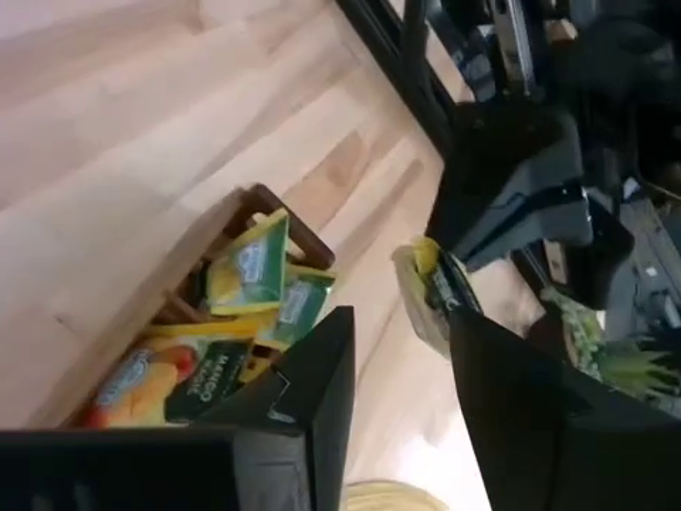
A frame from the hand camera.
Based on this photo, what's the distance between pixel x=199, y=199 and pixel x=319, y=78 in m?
Straight line: 0.200 m.
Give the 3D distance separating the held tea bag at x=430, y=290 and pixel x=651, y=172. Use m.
That's roughly 0.115 m.
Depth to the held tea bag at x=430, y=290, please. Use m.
Looks like 0.168 m.
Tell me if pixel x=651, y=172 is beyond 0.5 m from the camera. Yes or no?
no
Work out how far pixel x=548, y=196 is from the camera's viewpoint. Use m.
About 0.193 m from the camera.
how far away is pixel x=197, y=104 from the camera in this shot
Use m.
About 0.340 m from the camera.
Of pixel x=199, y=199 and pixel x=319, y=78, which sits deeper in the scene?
The more distant is pixel x=319, y=78.
